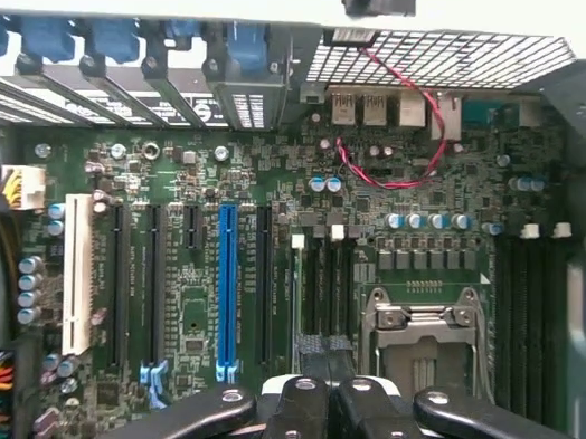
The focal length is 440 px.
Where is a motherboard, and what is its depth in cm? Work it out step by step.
Pixel: (195, 255)
Edge pixels: (21, 289), (494, 254)
Size in the image = √((494 - 21)² + (289 - 254)²) = 474 px
True size ≈ 27.1 cm
Distance = focal length × true size / size in the image = 440 × 27.1 / 474 = 25.2 cm
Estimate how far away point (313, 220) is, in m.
0.254
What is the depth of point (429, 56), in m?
0.182
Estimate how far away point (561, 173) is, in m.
0.272
